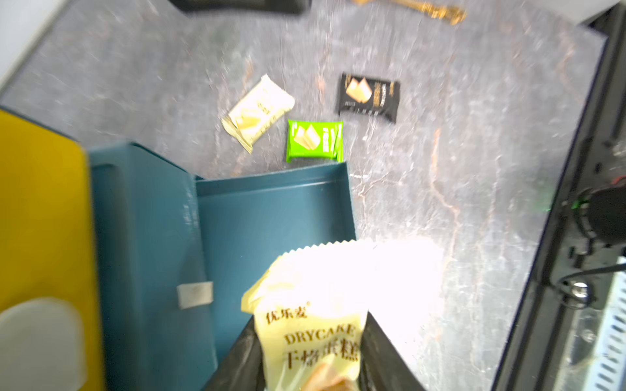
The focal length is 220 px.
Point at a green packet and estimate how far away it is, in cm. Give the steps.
Position in the image: (314, 139)
Opposite edges: (287, 141), (342, 141)
Size in the image = 342 - 287 = 55 px
Physical size ~ 6.9 cm
Depth = focal length * physical size / size in the image = 220 * 6.9 / 55 = 27.6 cm
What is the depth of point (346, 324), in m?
0.067
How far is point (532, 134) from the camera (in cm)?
29.8
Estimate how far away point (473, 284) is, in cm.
27.0
